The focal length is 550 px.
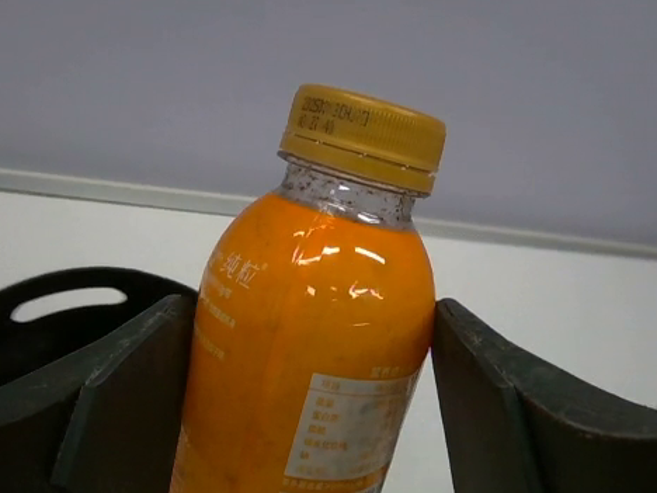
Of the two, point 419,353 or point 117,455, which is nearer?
point 117,455

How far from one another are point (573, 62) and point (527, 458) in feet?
2.055

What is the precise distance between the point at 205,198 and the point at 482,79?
0.374 meters

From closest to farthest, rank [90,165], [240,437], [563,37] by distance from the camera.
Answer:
[240,437]
[563,37]
[90,165]

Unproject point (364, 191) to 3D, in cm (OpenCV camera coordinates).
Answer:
(0.8, -1.2, 12.1)

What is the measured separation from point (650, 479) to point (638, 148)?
780 millimetres

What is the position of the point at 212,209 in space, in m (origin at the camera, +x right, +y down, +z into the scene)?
(-0.151, -0.048, 0.720)

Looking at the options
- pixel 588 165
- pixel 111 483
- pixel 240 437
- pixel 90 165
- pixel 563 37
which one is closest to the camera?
pixel 111 483

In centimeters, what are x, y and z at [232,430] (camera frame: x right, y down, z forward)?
(-2.0, 3.9, 11.5)

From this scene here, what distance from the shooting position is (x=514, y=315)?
0.737 m

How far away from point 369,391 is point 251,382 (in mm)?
25

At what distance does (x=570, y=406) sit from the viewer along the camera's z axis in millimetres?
74

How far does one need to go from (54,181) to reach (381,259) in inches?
26.25

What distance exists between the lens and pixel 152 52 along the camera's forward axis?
562 mm

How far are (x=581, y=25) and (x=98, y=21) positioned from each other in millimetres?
489

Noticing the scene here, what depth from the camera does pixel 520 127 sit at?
0.673 meters

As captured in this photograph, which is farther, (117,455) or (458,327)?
(458,327)

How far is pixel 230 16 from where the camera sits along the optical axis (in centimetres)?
53.6

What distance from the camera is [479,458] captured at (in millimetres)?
100

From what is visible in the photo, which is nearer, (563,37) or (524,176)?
(563,37)

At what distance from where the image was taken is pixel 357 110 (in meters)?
0.116

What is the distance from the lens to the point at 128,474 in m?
0.096

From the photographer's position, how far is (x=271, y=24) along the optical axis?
0.546 metres
